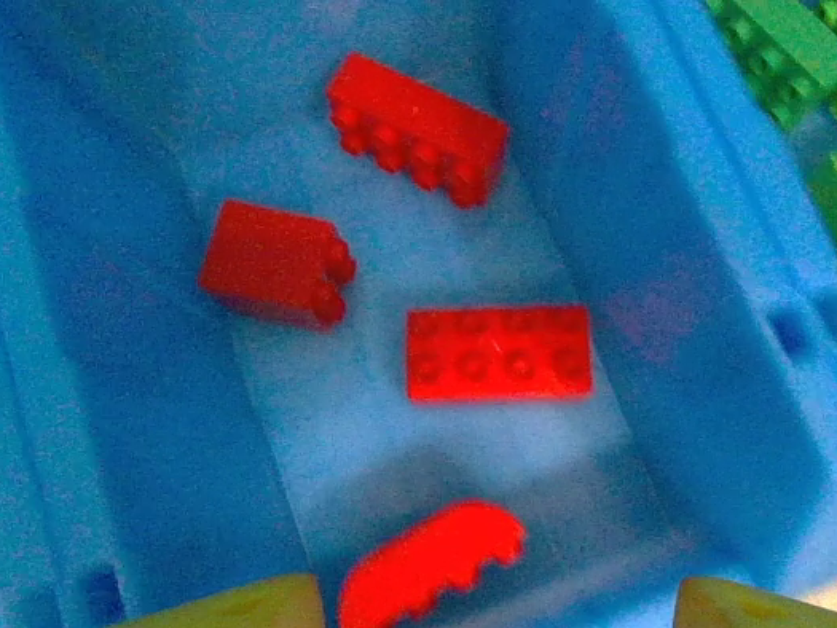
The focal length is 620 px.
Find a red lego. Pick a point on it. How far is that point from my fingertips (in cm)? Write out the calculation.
Where the fingertips would meet: at (496, 609), depth ≈ 9.3 cm
Red lego: at (415, 128), depth ≈ 21.6 cm
Ahead = object depth − fingertip depth = 21.6 − 9.3 = 12.3 cm
Right of the fingertips ≈ -2.7 cm
Down from the fingertips ≈ -12.3 cm
Total distance = √(ahead² + right² + down²) = √(12.3² + (-2.7)² + (-12.3)²) = 17.6 cm
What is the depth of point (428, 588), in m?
0.187
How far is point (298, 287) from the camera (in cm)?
20.4
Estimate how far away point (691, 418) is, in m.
0.171
